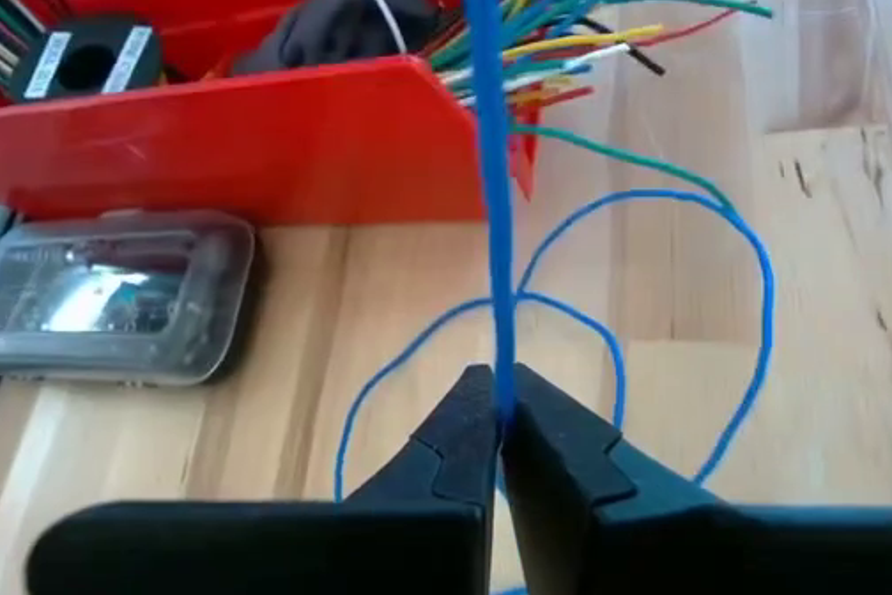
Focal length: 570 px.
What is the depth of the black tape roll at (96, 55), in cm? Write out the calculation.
Physical span ≈ 6.2 cm
Edges: (18, 64), (161, 47)
Span in the image = √((161 - 18)² + (64 - 47)²) = 144 px
Depth = focal length × physical span / span in the image = 570 × 6.2 / 144 = 24.5 cm
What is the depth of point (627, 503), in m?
0.058
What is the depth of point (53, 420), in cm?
27.1
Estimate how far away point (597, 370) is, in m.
0.198
